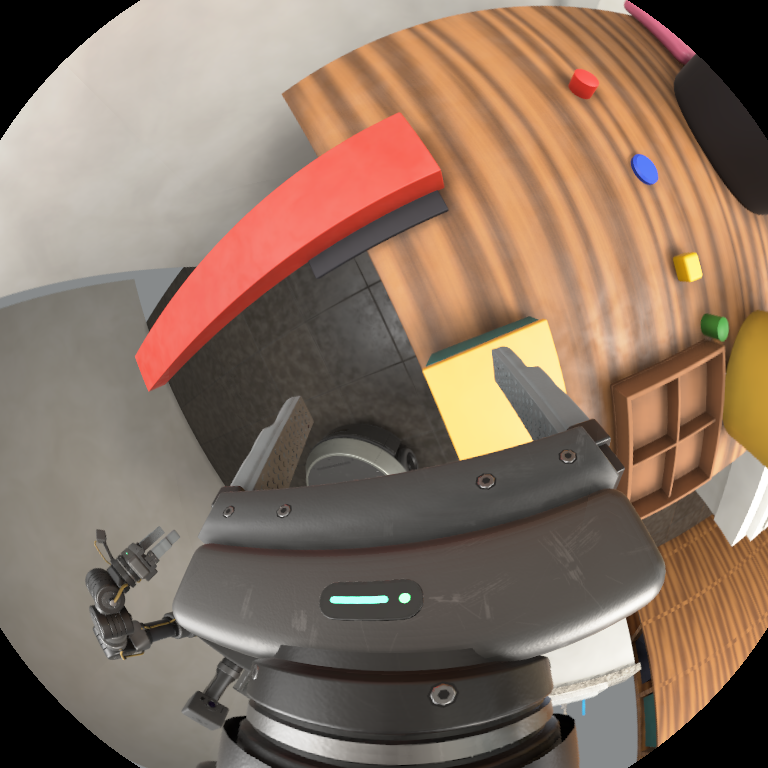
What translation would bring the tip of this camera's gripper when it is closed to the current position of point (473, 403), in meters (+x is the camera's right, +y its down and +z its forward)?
(0.085, 0.018, 0.118)

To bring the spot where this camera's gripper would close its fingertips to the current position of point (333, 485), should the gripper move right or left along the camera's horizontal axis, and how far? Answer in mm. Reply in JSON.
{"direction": "left", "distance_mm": 20}

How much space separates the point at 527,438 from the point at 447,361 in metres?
0.128

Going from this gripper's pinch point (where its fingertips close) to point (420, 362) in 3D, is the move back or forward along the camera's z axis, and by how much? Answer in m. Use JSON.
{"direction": "forward", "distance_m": 0.211}

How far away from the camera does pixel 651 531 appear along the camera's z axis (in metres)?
1.032

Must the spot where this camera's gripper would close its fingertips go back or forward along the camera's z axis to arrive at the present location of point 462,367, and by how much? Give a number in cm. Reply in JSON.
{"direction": "forward", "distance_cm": 11.0}

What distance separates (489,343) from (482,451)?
11.9cm

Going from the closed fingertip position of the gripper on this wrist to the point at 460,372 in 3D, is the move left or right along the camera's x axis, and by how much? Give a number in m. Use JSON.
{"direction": "right", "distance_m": 0.069}

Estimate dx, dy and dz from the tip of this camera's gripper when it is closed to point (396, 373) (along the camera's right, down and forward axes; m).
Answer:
(0.047, -0.048, 1.041)

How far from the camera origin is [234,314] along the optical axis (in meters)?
0.402

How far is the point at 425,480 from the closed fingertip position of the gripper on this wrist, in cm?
9.4

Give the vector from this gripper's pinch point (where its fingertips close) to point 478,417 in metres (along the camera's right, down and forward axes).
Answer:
(0.092, 0.033, 0.122)

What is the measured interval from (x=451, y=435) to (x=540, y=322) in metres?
0.150

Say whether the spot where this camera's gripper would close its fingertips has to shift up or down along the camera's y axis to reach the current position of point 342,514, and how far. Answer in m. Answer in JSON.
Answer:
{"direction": "down", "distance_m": 0.028}

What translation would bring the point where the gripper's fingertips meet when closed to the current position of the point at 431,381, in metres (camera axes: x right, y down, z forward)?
(0.040, -0.005, 0.119)

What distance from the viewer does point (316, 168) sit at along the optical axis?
25.2 cm

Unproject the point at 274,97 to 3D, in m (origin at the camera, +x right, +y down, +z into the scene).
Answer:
(-0.335, -0.876, 0.456)

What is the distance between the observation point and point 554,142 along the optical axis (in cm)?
20.8

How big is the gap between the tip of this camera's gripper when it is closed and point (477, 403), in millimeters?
149

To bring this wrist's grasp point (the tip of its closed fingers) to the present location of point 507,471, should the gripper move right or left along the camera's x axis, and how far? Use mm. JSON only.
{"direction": "right", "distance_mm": 21}
